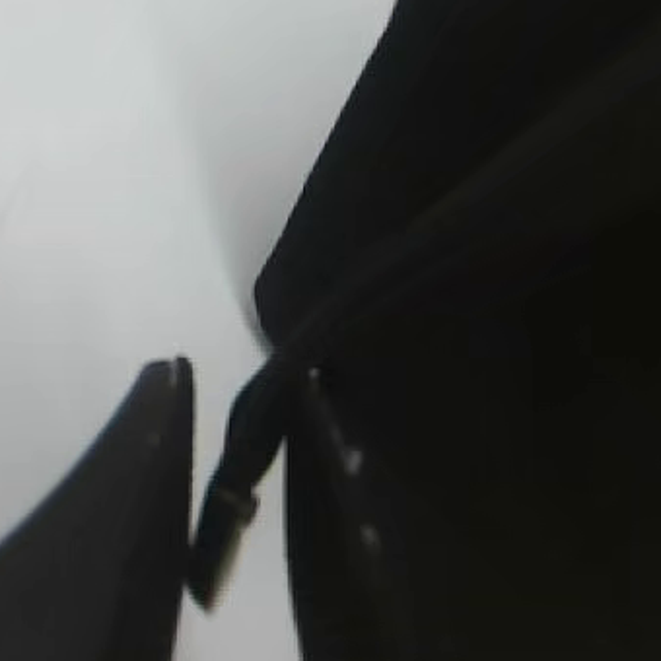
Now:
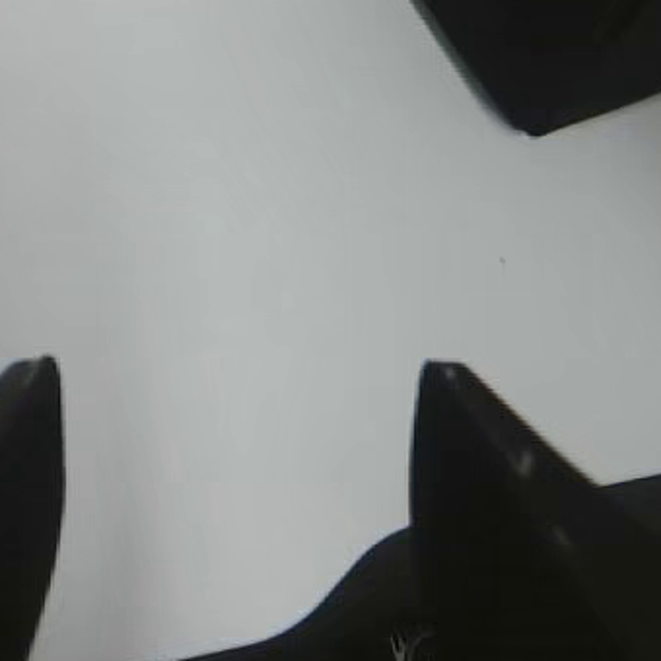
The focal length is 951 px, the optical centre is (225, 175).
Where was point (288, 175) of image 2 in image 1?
out of view
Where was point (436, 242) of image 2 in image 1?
out of view
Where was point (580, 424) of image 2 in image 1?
out of view
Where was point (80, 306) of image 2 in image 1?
out of view
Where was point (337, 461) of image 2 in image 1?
out of view
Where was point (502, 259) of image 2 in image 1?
out of view
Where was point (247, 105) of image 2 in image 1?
out of view
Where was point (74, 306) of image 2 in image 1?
out of view
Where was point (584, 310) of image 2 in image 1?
out of view
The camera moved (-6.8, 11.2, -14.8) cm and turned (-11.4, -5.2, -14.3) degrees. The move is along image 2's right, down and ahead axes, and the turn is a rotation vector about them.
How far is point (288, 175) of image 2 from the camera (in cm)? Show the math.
Same point in image 1: out of view, so can't triangulate
Estimated depth: about 37.5 cm
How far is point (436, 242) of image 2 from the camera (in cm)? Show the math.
Same point in image 1: out of view, so can't triangulate
Estimated depth: about 36.8 cm
